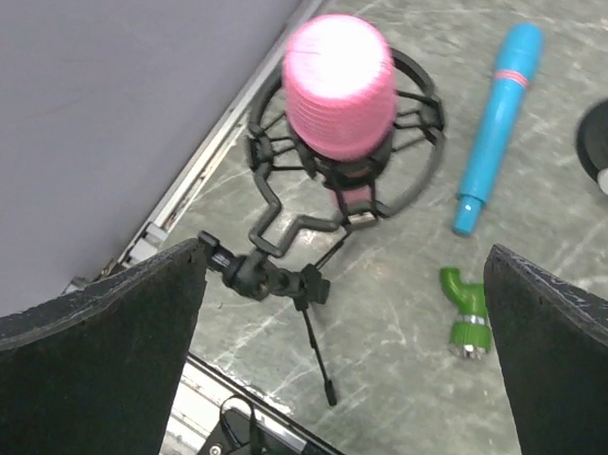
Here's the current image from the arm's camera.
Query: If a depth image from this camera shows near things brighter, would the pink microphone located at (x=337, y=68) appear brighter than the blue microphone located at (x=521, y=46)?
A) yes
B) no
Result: A) yes
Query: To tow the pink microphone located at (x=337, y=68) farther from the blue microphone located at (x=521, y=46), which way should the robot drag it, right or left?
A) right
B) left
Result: B) left
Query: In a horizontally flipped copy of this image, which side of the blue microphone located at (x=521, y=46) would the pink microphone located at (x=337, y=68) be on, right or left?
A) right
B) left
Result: A) right
